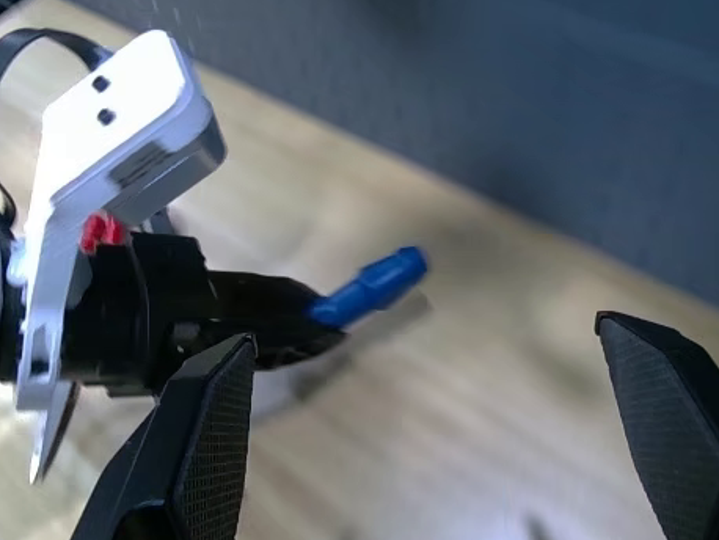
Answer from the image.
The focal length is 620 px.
(1) Give me the range from the camera to pixel column 688, row 394. Measure in cm. Number only.
Solution: 8.7
(2) Say how far pixel column 209, row 473 is from pixel column 688, row 394. Measure in cm. Number only.
Solution: 7.2
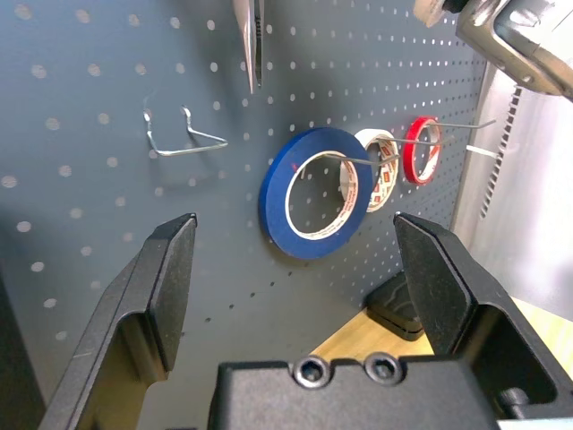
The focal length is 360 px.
(3) Give me the range from the camera to pixel column 352, row 306. Measure in cm. Number only.
Solution: 48.1
(4) Say how far pixel column 404, row 150 is from pixel column 143, row 14. Measure in cm. Number only.
Solution: 34.6
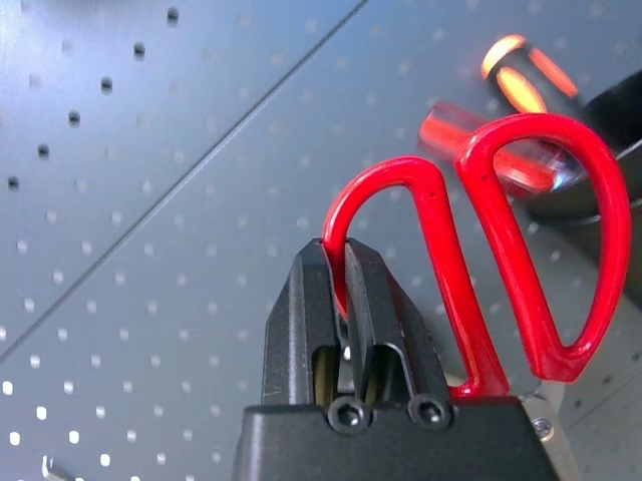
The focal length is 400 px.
(5) Give me the range from the camera to pixel column 341, row 86. Measure in cm. Number only.
Solution: 21.6
(6) Say how far pixel column 341, row 86 is from pixel column 636, row 354. Measure in cm. Number only.
Solution: 25.4
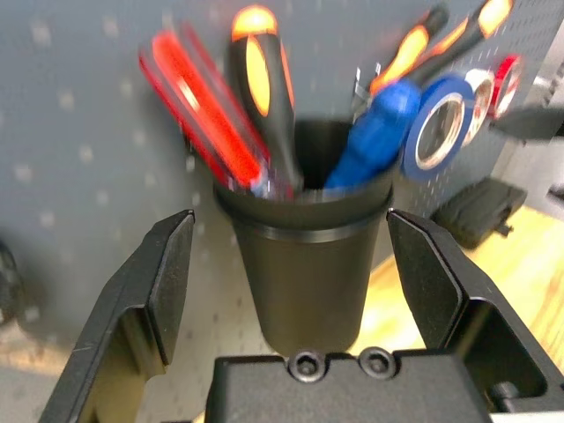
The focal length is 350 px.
(7) Give me the range from the camera to pixel column 176, row 312. Measure in cm. Number only.
Solution: 10.2
(8) Say how far pixel column 176, row 312 is from pixel column 99, row 41. Measure in cm. Number only.
Solution: 12.8
